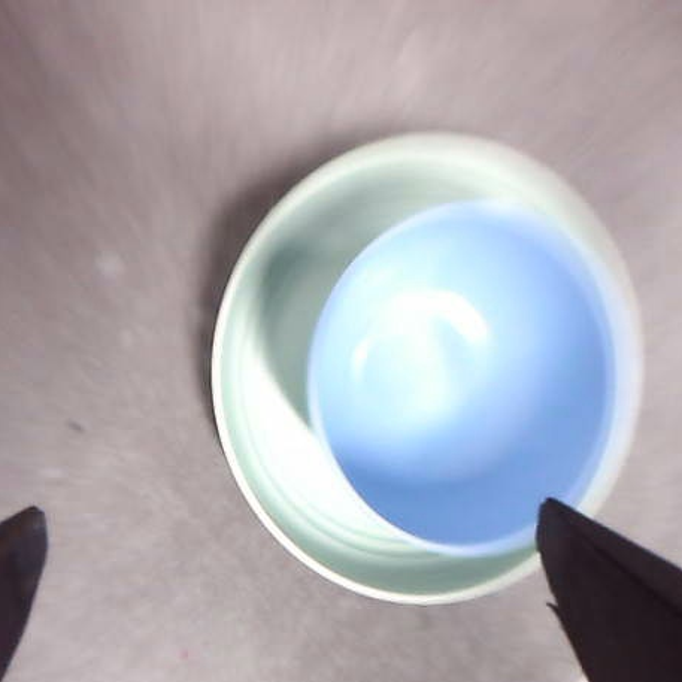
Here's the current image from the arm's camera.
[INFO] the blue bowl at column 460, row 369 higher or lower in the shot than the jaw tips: higher
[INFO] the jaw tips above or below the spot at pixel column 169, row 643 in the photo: above
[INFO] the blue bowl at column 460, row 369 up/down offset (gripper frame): down by 4.4 cm
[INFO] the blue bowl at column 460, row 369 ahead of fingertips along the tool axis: 18.8 cm
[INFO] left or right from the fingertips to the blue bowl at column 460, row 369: right
